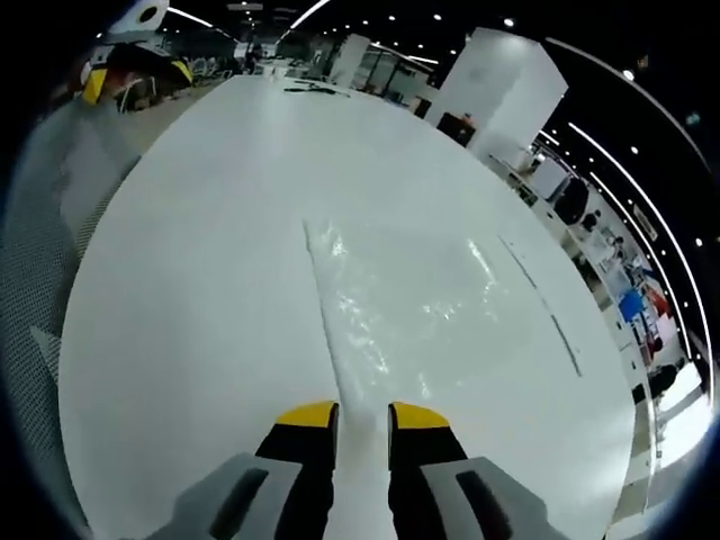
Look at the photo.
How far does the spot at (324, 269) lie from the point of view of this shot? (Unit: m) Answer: I'd say 0.18 m.
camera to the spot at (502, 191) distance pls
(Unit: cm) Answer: Roughly 67 cm from the viewpoint.
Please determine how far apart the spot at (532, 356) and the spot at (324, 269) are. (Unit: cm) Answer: I get 25 cm.
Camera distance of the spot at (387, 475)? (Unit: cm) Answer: 11 cm or so.
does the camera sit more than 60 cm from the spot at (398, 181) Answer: no
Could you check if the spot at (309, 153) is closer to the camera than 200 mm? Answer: no
